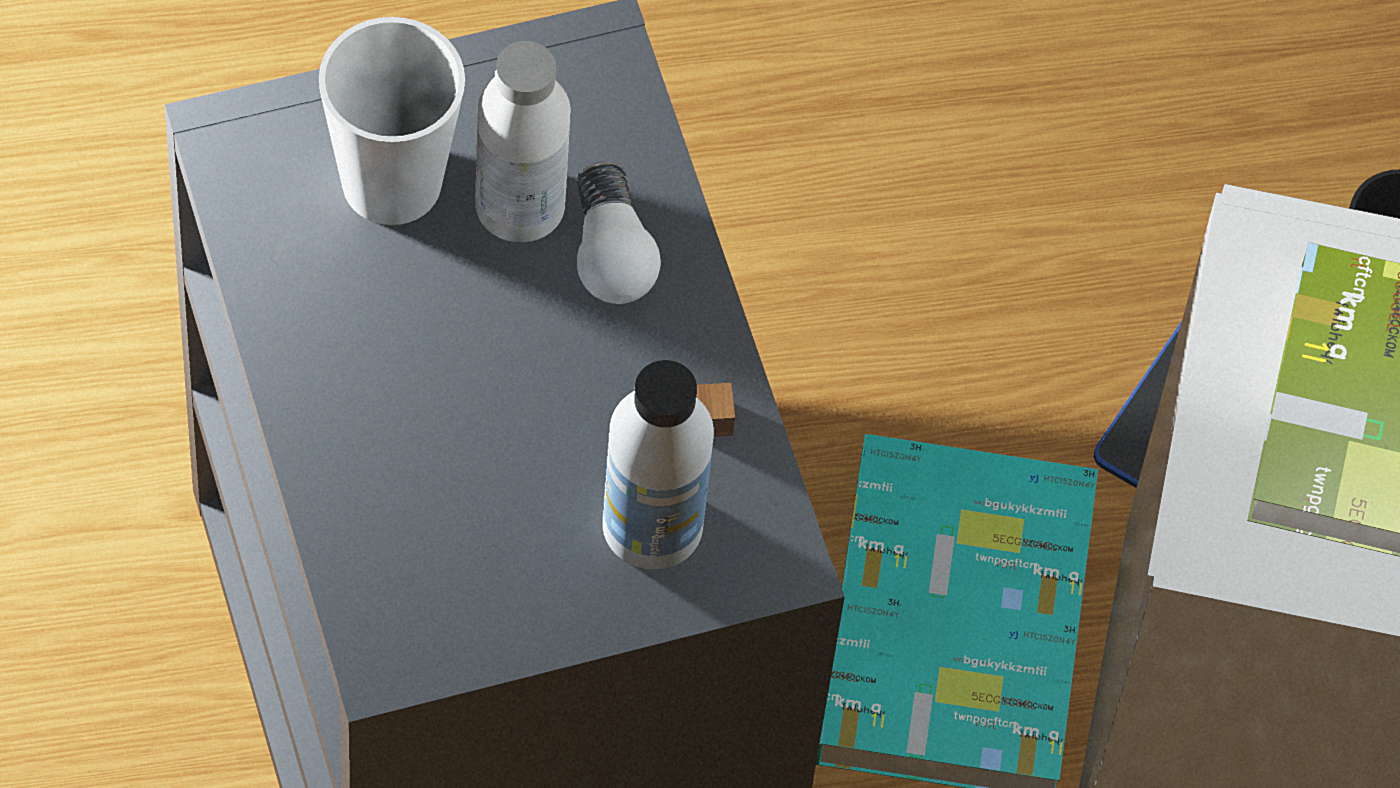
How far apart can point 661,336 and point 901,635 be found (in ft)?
1.46

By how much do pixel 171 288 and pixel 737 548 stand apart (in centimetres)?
67.2

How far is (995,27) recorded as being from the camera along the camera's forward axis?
3364mm

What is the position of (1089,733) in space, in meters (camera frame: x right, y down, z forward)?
(0.229, 0.199, 3.126)

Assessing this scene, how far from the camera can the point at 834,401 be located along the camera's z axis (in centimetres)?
323.2

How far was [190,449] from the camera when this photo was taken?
10.266 feet

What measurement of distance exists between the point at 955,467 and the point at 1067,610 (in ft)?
0.37

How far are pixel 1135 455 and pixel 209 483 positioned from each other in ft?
1.83

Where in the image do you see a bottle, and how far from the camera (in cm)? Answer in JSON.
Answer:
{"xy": [658, 469], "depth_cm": 258.3}

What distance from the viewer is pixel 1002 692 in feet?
10.21

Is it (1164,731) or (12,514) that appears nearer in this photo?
(1164,731)

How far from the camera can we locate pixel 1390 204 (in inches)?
127.56

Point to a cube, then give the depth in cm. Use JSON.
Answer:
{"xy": [718, 406], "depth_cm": 269.8}

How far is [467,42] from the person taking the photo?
2.82 meters

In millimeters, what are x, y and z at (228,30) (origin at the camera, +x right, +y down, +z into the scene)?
(-295, -228, 3334)

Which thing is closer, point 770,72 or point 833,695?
point 833,695

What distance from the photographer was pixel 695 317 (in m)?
2.75

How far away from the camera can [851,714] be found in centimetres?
310.0

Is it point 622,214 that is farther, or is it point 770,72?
point 770,72
